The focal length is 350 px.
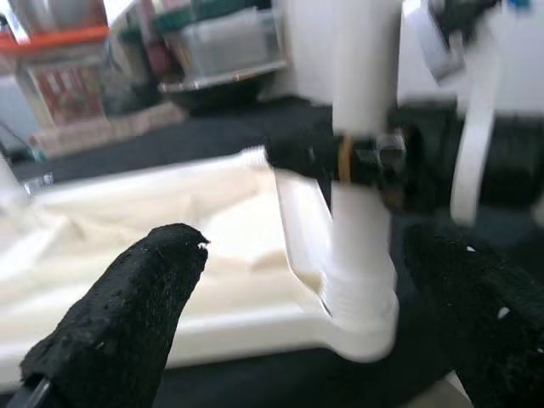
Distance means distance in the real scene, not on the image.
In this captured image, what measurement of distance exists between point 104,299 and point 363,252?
0.651 feet

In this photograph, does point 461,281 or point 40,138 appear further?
point 40,138

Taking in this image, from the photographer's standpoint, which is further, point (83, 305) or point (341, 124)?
point (341, 124)

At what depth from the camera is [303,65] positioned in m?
0.914

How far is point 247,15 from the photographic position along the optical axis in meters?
0.905

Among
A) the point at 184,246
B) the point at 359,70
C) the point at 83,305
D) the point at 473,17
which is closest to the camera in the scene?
the point at 83,305

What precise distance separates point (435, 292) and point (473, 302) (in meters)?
0.012

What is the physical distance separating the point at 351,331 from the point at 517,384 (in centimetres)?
20.6

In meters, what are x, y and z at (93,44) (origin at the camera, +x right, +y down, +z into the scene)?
(-0.555, -0.492, 1.054)

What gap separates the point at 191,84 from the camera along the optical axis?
37.63 inches

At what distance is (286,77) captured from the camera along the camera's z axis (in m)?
1.004

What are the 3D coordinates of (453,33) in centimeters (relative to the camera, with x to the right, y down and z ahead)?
(7.1, -6.8, 13.5)

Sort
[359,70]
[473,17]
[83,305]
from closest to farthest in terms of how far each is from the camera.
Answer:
[83,305], [473,17], [359,70]

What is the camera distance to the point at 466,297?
73mm

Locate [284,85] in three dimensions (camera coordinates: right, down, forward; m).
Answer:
(0.031, -0.355, 1.026)

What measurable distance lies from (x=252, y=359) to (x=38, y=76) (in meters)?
1.147

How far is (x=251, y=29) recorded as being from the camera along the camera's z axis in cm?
91.9

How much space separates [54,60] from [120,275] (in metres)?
1.241

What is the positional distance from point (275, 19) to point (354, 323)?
2.945ft

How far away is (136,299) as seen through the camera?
2.58 inches

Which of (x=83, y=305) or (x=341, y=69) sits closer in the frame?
(x=83, y=305)

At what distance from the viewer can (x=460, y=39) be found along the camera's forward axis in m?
0.135

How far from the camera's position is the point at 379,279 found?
0.248m
